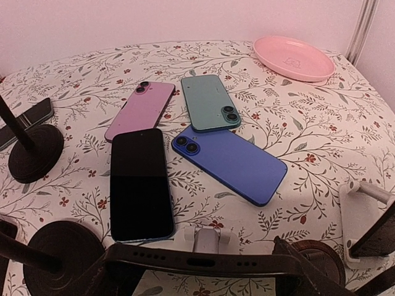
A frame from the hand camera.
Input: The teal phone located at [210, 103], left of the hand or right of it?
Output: Right
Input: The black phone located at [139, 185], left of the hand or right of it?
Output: Left
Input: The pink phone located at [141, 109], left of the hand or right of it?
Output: Left
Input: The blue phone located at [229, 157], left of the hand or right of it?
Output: Right
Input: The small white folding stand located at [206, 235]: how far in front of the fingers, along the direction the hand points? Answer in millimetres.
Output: Approx. 60 millimetres
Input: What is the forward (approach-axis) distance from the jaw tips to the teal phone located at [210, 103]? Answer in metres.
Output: Approx. 0.253 metres
